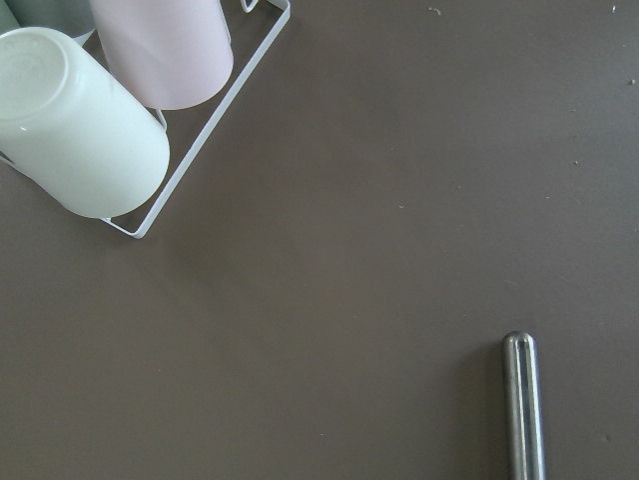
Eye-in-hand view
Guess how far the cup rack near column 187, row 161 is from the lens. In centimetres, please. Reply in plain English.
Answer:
The cup rack near column 187, row 161 has a depth from the camera of 36.4cm.
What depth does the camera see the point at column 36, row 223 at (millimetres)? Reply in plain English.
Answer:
The estimated depth of the point at column 36, row 223 from the camera is 352mm.
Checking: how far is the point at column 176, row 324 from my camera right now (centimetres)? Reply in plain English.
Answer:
From the lens, the point at column 176, row 324 is about 34.7cm away.
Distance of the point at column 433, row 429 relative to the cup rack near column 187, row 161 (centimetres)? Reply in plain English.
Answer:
distance from the cup rack near column 187, row 161 to the point at column 433, row 429 is roughly 27.8cm
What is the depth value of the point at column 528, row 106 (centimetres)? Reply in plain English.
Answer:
Looking through the camera, the point at column 528, row 106 is about 39.7cm away.
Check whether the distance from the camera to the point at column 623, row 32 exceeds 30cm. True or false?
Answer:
true
